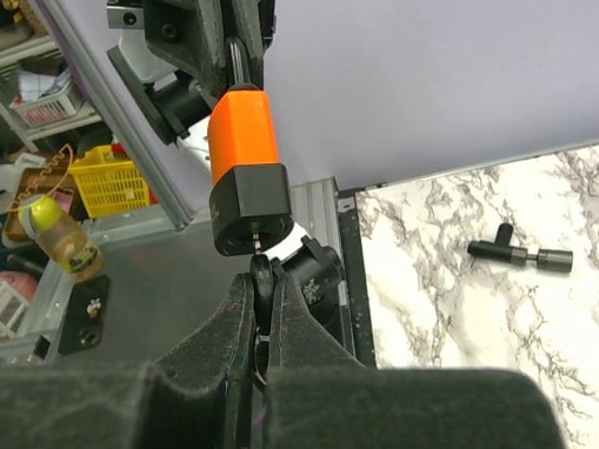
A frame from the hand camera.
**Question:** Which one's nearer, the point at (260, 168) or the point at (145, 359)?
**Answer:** the point at (260, 168)

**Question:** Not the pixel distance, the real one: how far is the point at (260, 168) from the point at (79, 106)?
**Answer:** 243.3 cm

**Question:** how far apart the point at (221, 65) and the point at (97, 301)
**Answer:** 74.4 cm

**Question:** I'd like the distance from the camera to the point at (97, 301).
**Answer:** 79.4 cm

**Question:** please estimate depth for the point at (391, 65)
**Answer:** 70.3 cm

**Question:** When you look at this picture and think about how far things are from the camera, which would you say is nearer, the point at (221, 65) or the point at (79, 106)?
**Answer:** the point at (221, 65)

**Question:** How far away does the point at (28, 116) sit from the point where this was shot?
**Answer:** 222.4 cm

